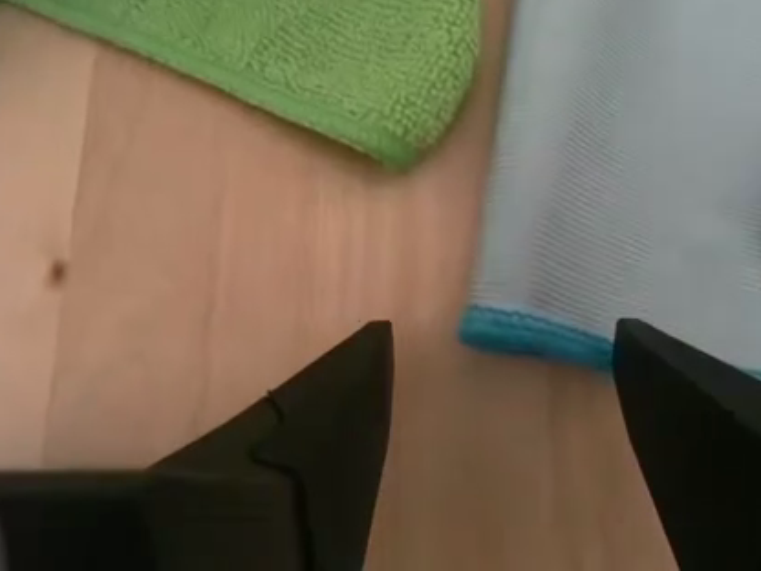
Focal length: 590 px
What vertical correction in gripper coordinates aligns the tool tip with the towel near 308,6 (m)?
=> up: 0.060 m
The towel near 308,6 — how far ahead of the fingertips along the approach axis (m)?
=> about 0.033 m
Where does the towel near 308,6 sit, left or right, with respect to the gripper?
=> left
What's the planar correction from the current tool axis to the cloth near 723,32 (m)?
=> right: 0.054 m; up: 0.056 m
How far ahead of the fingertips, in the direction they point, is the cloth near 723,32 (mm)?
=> about 53 mm
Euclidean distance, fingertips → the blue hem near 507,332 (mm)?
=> about 6 mm
